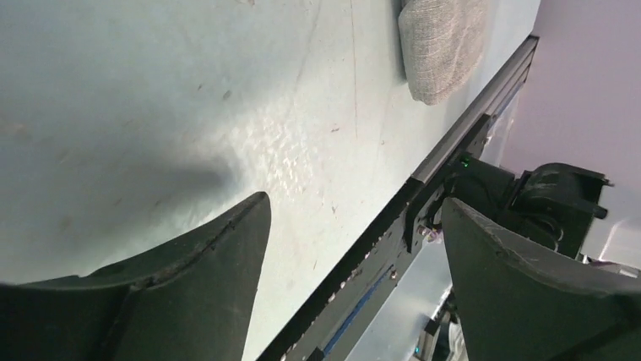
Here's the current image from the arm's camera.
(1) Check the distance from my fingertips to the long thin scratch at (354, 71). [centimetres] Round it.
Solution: 8 centimeters.
